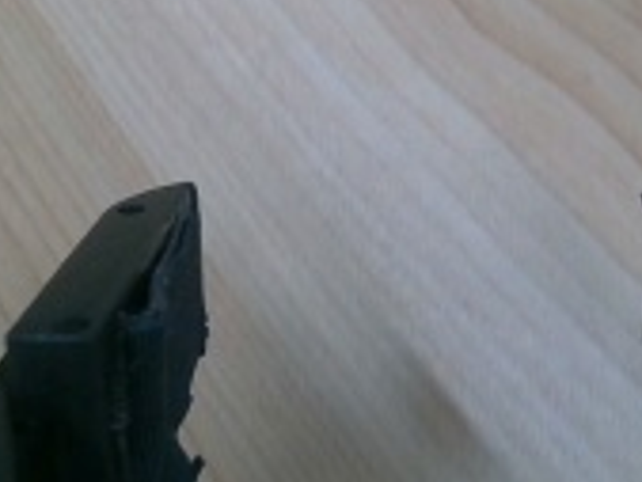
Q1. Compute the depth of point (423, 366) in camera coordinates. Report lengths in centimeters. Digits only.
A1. 13.6

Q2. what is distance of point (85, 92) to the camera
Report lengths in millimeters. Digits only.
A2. 142

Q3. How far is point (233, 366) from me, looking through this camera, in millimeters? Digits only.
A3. 131

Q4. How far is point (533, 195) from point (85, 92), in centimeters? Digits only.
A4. 8.1

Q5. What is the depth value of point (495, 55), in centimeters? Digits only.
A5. 15.8

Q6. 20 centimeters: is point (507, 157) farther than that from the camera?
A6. No.

